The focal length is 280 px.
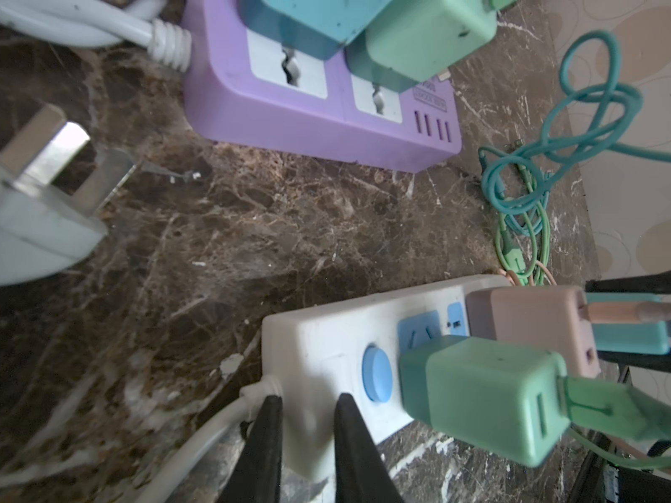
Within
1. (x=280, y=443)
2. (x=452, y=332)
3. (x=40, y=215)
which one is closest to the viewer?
(x=40, y=215)

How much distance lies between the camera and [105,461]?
0.077 metres

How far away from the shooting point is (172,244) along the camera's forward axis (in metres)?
0.096

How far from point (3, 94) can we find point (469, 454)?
11.38 inches

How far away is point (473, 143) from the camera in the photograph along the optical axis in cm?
27.7

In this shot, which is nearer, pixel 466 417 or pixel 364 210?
pixel 466 417

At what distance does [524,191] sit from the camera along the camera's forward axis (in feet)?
1.140

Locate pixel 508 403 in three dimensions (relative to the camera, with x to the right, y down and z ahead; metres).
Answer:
(0.052, 0.044, 0.093)

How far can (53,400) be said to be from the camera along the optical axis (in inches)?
2.79

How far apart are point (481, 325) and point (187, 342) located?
0.146m

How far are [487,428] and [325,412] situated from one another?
5.3 centimetres

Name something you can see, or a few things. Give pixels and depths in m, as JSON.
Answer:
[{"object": "teal plug", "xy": [626, 338], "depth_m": 0.144}, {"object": "loose white three-pin plug", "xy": [8, 204], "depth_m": 0.050}]

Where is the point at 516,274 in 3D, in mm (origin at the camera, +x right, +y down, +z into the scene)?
(166, 20, 283)

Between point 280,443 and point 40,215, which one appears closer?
point 40,215

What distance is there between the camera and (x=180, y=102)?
10.4 cm

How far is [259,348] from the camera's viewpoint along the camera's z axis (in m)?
0.113

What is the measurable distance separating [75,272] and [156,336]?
0.100 feet

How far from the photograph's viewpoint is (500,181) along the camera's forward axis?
0.265 m
